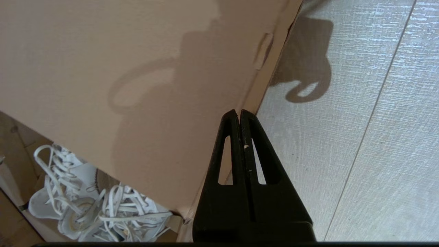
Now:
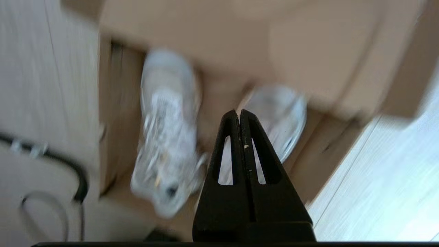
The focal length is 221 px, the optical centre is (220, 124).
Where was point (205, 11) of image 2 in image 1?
[64, 105]
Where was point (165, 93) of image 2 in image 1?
hidden
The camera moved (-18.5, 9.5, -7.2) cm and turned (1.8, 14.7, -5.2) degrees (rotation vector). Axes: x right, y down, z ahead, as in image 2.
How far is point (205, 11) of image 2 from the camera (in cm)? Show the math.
Same point in image 1: (64, 105)
Lens distortion: small
Corrected for the turn = (64, 105) rotated by (-1.8, -14.7, 5.2) degrees = (-39, 87)
Disparity in x = -39 - 205 = -244 px
Pixels from centre = -39 - 220 = -259 px
Depth = (focal length * move right - pixels from centre * move ahead) / disparity = (221 * (-18.5) - (-259) * (-7.2)) / (-244) = (-4088.5 - 1864.8) / (-244) = -5953.3 / (-244) = 24.4 cm
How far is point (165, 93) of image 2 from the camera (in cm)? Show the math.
Same point in image 1: hidden, so can't triangulate
Depth: about 35.6 cm
